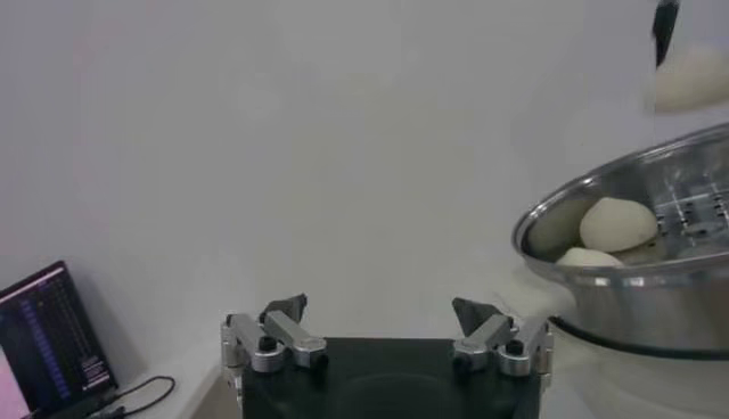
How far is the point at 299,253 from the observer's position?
0.68 meters

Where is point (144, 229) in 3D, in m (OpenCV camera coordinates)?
(-0.403, 0.033, 0.675)

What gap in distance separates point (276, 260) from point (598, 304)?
20.48 inches

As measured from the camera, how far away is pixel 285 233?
2.207 ft

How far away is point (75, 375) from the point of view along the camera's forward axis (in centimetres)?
66.8

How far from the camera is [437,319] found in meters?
0.69

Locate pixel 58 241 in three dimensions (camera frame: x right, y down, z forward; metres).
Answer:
(-0.565, 0.057, 0.681)

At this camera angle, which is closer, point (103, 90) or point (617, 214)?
point (617, 214)

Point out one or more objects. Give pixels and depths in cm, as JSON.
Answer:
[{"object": "laptop", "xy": [51, 342], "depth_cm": 66.8}]

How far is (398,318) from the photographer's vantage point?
695 millimetres

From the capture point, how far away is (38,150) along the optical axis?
65.8 cm

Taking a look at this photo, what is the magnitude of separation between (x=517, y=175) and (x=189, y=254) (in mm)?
605

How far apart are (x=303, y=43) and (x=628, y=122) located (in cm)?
56.8

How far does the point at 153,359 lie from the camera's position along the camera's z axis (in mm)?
706

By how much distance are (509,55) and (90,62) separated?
71.0cm

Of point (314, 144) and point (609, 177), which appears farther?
point (314, 144)

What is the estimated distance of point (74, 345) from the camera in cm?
66.5

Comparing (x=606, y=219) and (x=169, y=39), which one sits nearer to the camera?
(x=606, y=219)
